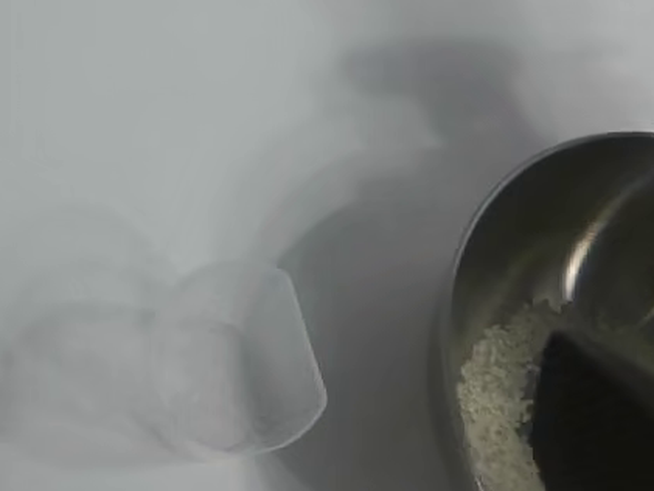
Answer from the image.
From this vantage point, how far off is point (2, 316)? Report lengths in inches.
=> 14.1 inches
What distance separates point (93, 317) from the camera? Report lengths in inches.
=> 14.6 inches
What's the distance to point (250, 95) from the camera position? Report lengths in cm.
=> 42.6 centimetres
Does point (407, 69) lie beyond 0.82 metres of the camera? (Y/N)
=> N
